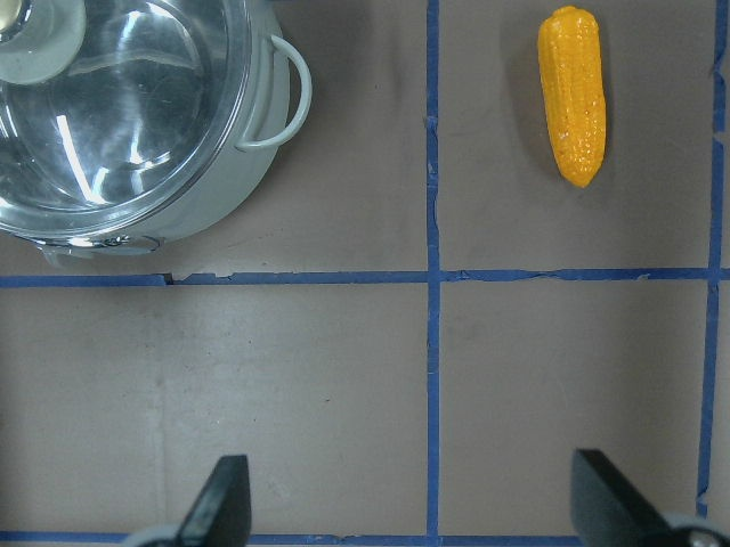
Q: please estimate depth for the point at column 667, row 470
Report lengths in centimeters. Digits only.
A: 46
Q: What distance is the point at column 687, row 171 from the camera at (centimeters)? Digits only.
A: 44
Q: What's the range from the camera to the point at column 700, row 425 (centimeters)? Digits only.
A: 46
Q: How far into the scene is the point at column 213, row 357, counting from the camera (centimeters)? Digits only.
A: 47
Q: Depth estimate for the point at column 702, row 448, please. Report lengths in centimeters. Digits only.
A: 46
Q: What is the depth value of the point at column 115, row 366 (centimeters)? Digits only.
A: 47
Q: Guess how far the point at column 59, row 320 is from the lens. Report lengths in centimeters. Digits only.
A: 47
